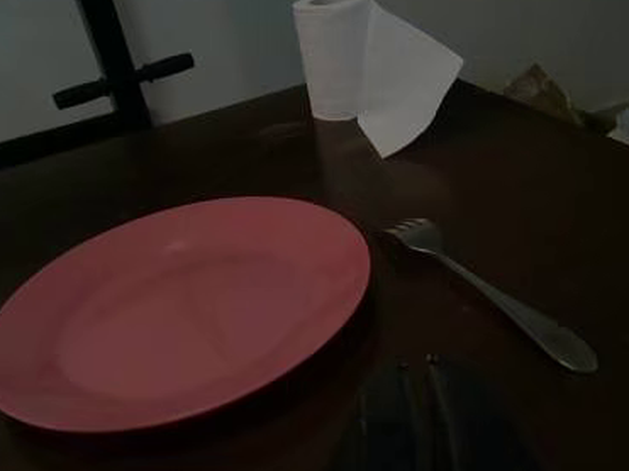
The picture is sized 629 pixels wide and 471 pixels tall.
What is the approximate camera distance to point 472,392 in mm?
89

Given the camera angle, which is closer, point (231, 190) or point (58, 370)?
point (58, 370)

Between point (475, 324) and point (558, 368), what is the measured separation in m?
0.05

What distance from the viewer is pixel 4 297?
43.9cm

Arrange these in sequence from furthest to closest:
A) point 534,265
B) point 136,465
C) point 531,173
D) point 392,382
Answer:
point 531,173 > point 534,265 > point 136,465 > point 392,382

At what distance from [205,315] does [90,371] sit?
6.5cm

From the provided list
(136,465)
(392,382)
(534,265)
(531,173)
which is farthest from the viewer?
(531,173)

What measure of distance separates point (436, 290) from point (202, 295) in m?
0.13

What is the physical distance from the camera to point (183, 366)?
335 millimetres

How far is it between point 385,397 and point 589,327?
258 mm

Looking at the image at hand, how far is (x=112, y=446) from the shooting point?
297 mm

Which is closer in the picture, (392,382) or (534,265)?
(392,382)

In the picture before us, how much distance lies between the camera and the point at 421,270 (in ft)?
1.25

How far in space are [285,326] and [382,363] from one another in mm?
57

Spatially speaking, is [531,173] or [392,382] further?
[531,173]

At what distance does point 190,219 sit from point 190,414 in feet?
0.65

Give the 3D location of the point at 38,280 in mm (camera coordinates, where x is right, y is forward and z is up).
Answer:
(-162, 414, -27)

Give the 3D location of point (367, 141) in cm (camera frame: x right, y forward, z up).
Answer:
(4.3, 57.2, 7.6)

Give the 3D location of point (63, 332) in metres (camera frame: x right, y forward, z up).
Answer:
(-0.136, 0.381, -0.053)

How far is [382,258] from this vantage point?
1.308 ft

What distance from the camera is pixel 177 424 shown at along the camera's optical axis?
294 millimetres

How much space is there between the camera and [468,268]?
0.37 meters

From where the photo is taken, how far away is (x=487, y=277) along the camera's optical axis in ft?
1.19
